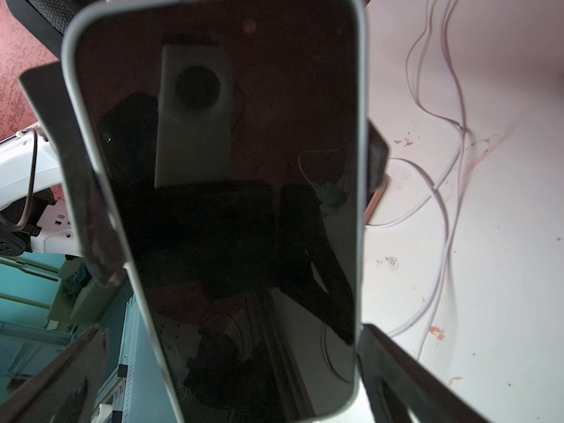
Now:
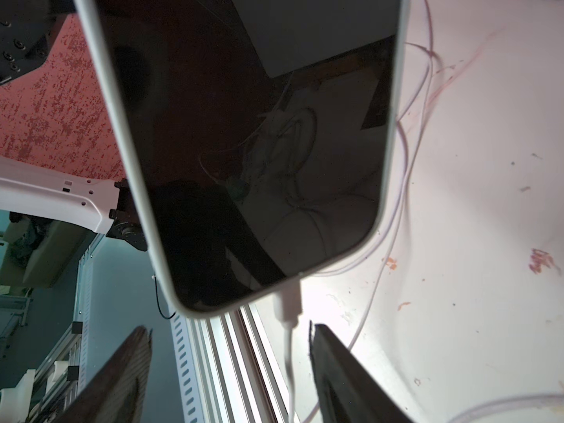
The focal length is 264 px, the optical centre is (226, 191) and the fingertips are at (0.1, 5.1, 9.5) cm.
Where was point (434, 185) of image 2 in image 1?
[477, 255]
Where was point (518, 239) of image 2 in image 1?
out of view
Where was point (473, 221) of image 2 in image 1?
[521, 296]
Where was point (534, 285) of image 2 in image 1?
out of view
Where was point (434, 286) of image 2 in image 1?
[485, 362]
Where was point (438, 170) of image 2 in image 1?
[480, 241]
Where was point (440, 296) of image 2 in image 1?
[493, 375]
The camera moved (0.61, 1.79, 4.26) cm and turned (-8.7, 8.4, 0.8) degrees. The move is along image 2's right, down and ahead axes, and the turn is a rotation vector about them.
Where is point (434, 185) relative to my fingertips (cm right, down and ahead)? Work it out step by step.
Match in image 1: (477, 255)
Lens distortion: small
Without the rotation = (477, 255) rotated by (8.7, -8.4, -0.8) degrees = (408, 206)
Shift in x = 408 − 434 = -26 px
Pixels from centre = 408 − 226 = 182 px
Depth = (focal length × move right − pixels from centre × move ahead) / shift = (264 × 0.61 − 182 × 4.26) / (-26) = (161.04 − 775.32) / (-26) = -614.28 / (-26) = 23.6 cm
Right of the camera = (x − centre x) × depth / focal length = (434 − 226) × 23.6 / 264 = 18.6 cm
Down from the camera = (y − centre y) × depth / focal length = (185 − 191) × 23.6 / 264 = -0.5 cm
Offset = (right, down, depth) − fingertips = (18.6, -0.5, 23.6) − (0.1, 5.1, 9.5) = (18.5, -5.6, 14.1) cm
Between the fingers? no
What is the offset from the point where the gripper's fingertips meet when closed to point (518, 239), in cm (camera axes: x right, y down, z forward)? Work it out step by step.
Match in image 1: out of view, so can't triangulate
Estimated depth ≈ 19.1 cm
Right of the camera ≈ 21.2 cm
Down from the camera ≈ 3.2 cm
Offset = (right, down, depth) − fingertips = (21.2, 3.2, 19.1) − (0.1, 5.1, 9.5) = (21.1, -1.9, 9.6) cm
Between the fingers? no
